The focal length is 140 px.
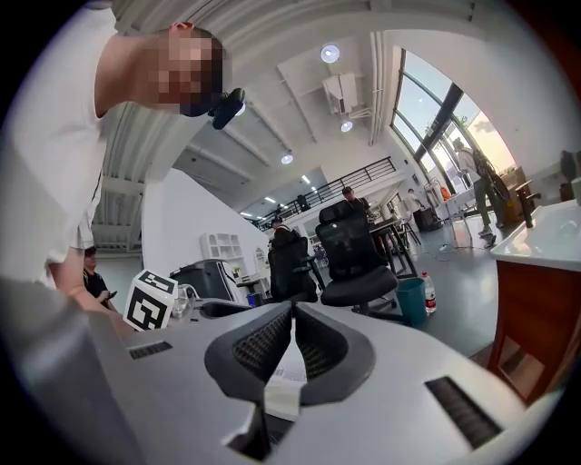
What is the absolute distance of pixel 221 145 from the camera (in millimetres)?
4928

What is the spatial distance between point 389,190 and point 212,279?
323.60 inches

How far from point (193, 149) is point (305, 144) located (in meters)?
5.423

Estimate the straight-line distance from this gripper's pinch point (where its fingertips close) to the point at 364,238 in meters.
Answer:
1.241

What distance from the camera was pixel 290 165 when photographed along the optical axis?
22.608 ft

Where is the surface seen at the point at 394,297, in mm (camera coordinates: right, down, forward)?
(985, 631, 1090)

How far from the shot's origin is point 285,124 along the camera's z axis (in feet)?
16.862

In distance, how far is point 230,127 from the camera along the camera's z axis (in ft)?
14.249

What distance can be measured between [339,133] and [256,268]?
760.1cm

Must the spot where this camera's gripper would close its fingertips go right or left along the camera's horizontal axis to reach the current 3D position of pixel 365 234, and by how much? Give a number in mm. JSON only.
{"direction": "right", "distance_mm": 658}

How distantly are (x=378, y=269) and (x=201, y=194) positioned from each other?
414.6 cm

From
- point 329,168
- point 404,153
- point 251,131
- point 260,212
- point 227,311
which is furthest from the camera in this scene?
point 260,212

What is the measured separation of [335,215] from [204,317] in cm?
135.1

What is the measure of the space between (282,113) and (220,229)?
520.8cm

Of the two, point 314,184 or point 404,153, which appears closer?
point 404,153

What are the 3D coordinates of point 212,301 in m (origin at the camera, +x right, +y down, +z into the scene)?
(-0.161, 0.134, 0.231)

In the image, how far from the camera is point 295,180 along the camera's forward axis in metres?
6.882

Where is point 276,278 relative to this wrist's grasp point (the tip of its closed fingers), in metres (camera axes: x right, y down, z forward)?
(-0.189, 0.445, 1.348)

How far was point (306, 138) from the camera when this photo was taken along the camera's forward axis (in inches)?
244.73

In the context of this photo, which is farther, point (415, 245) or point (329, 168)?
point (329, 168)

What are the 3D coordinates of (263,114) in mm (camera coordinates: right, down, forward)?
(-1171, -4546, 4196)

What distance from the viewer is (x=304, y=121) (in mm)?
5198

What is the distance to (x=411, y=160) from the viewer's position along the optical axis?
4.004m

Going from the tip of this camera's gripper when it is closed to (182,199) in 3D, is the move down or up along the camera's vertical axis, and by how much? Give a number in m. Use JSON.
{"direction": "up", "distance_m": 0.848}

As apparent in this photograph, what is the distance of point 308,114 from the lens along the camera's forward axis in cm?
480.1

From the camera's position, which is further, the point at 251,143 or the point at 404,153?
the point at 251,143

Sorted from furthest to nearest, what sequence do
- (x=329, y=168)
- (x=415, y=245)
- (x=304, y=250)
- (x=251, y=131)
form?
(x=329, y=168), (x=251, y=131), (x=415, y=245), (x=304, y=250)
